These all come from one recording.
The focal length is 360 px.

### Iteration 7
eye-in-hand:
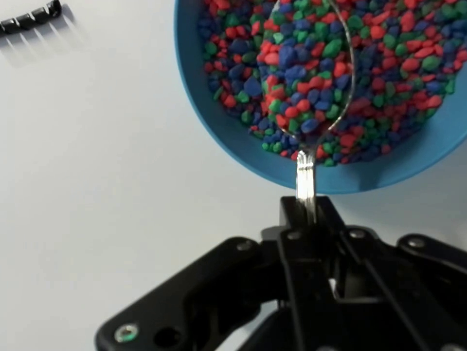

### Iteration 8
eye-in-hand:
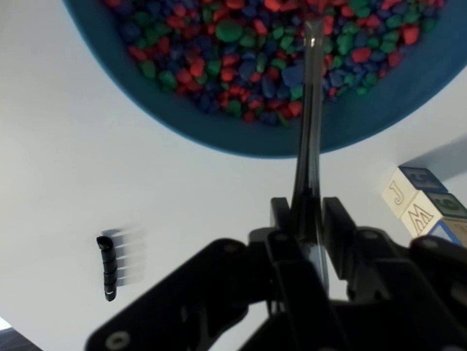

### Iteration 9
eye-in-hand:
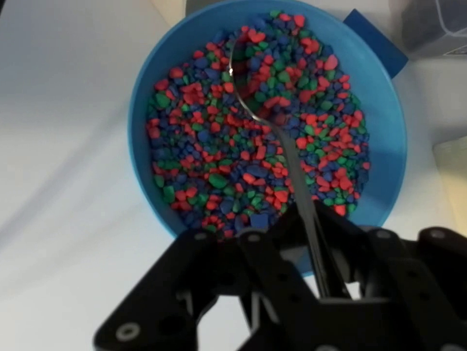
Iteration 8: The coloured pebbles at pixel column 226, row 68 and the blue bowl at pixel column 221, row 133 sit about 0.031 m from each other.
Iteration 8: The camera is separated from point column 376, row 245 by 0.119 m.
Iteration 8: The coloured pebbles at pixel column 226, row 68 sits 0.171 m from the camera.
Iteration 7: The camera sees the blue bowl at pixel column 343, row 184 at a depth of 0.202 m.
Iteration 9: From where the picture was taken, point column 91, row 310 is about 0.246 m away.
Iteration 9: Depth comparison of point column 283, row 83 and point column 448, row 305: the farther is point column 283, row 83.
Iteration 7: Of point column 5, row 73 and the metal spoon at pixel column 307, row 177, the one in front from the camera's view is the metal spoon at pixel column 307, row 177.
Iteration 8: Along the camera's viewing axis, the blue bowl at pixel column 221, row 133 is 0.175 m out.
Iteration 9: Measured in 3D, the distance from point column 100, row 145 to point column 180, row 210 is 0.085 m.
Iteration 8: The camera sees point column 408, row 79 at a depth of 0.174 m.
